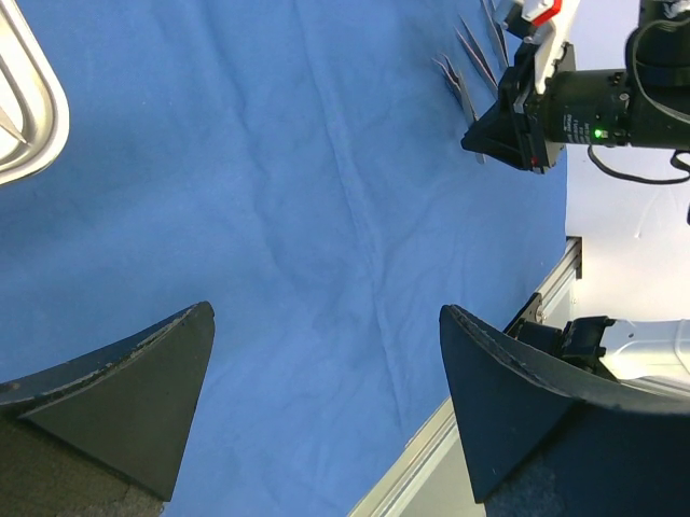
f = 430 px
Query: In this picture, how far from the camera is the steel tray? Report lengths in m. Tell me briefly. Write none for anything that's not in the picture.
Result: The depth of the steel tray is 0.192 m.
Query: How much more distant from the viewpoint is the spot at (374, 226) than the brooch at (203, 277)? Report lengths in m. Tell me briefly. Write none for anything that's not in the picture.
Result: none
